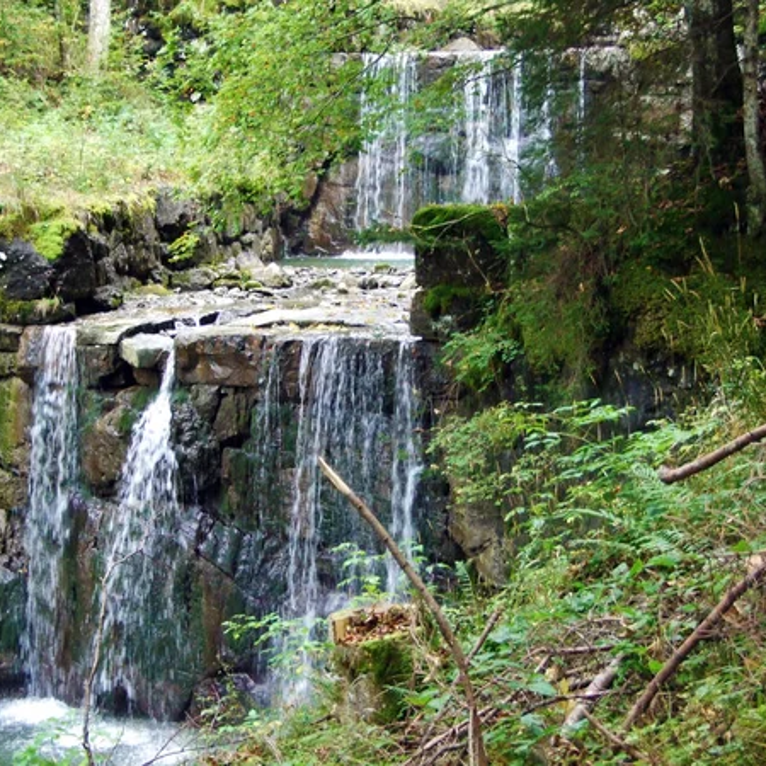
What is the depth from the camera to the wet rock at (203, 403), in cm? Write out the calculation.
Edges: (207, 384), (207, 422)
Real span across the view ~ 32.0 cm
Span in the image = 422 - 384 = 38 px
Focal length ~ 1070 px
Depth = focal length * real span / span in the image = 1070 * 32.0 / 38 = 901.1 cm
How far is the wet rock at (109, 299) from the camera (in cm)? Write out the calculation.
Edges: (91, 297), (124, 297)
Real span across the view ~ 33.9 cm
Span in the image = 124 - 91 = 33 px
Depth = focal length * real span / span in the image = 1070 * 33.9 / 33 = 1099.2 cm
